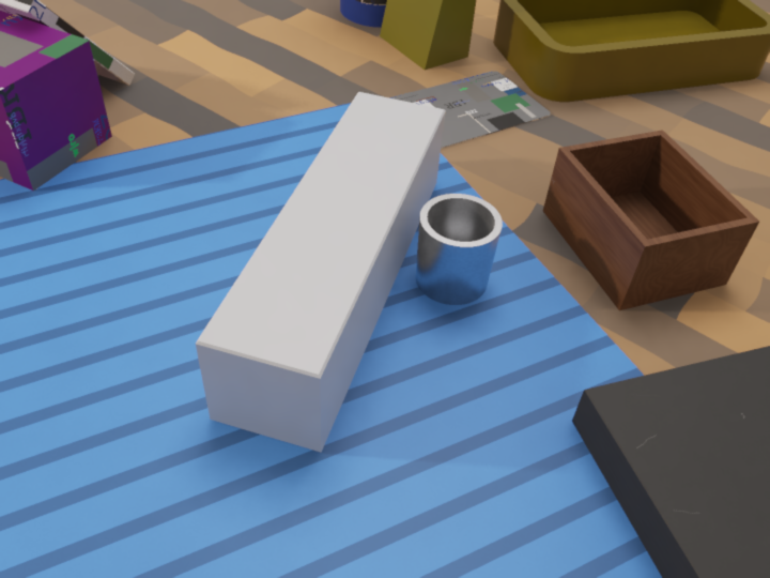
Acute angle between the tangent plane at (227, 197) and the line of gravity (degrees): 90
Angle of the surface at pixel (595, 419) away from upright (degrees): 1
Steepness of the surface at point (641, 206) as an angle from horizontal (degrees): 0
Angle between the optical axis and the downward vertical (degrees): 45
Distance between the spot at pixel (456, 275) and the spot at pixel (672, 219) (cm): 12.1
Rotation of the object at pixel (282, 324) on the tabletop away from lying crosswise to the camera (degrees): 73
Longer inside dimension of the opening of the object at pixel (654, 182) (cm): 6.2
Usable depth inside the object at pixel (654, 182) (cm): 3.3
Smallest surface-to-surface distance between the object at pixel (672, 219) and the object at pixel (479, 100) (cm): 6.5
